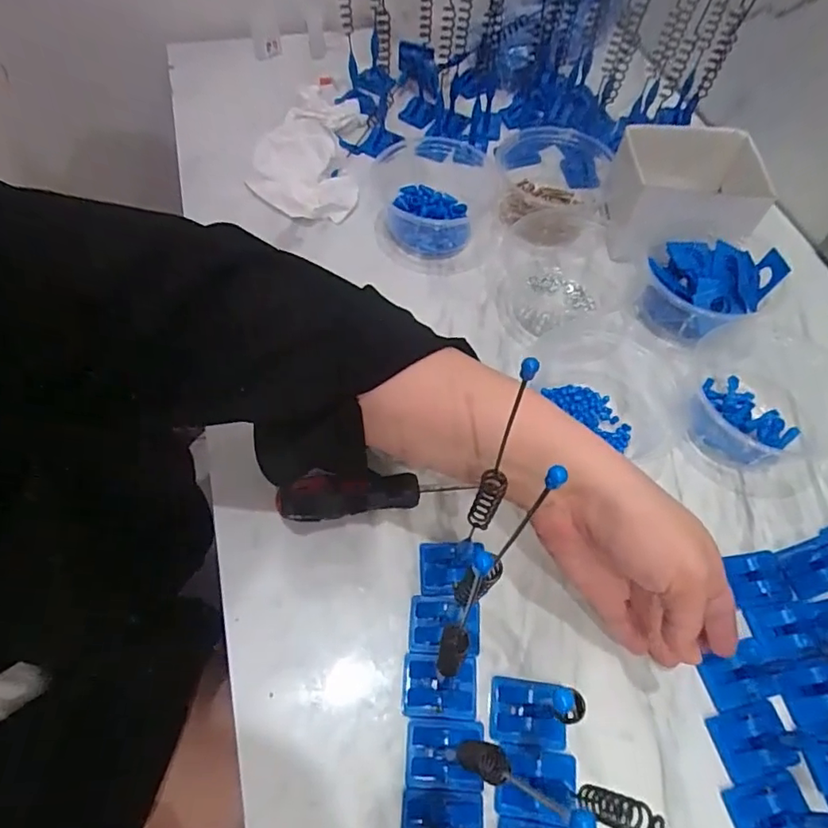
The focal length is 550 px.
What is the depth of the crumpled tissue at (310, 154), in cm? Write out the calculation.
Endpoints: (312, 85), (312, 220)
Actual span ≈ 14.3 cm
Span in the image = 220 − 85 = 135 px
Depth = focal length × actual span ÷ span in the image = 550 × 14.3 ÷ 135 = 58.3 cm
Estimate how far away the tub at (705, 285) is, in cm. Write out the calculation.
Endpoints: (648, 273), (789, 273)
Actual span ≈ 12.1 cm
Span in the image = 789 − 648 = 141 px
Depth = focal length × actual span ÷ span in the image = 550 × 12.1 ÷ 141 = 47.2 cm
